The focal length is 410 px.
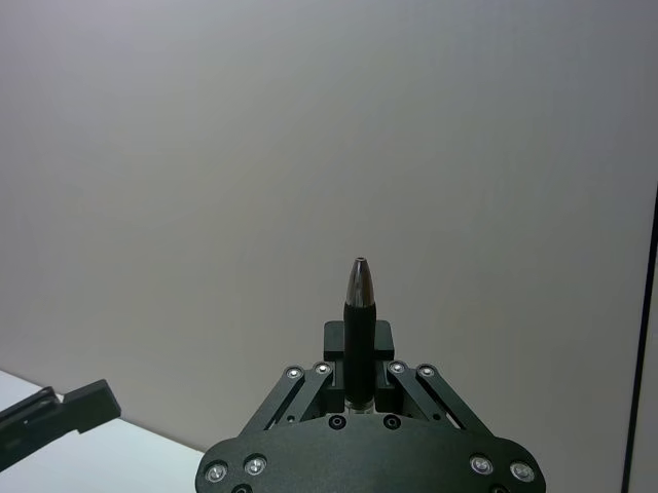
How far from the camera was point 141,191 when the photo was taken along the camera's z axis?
0.48m

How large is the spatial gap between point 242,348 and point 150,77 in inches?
12.74

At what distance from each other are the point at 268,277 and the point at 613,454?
0.32m

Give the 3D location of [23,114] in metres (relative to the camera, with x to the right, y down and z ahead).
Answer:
(-0.440, -0.189, 0.571)

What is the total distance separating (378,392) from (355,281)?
41 mm

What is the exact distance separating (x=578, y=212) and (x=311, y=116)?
233 millimetres

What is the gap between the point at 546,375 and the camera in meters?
0.31

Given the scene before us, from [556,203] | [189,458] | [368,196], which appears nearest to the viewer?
[556,203]

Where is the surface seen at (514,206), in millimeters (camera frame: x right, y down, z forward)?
(139, -30, 304)

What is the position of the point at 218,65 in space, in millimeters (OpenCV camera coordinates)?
(-115, -187, 412)

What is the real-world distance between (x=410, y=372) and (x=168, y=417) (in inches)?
18.51

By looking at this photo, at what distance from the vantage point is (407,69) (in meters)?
0.33

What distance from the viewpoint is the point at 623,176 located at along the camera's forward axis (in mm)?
271

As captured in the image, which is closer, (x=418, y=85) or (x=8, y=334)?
(x=418, y=85)

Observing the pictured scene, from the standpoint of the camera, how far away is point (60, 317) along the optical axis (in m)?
0.59

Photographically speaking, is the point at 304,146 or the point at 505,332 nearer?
the point at 505,332

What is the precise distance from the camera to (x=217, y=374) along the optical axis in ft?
1.52

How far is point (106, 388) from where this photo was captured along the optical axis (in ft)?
0.60

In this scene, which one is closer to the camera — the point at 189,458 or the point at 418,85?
the point at 418,85

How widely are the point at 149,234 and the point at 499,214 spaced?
1.281 feet

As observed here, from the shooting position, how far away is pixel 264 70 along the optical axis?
0.39m

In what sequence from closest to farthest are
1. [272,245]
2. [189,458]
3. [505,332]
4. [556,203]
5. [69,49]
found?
[556,203] → [505,332] → [272,245] → [189,458] → [69,49]

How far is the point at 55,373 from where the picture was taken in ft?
2.02
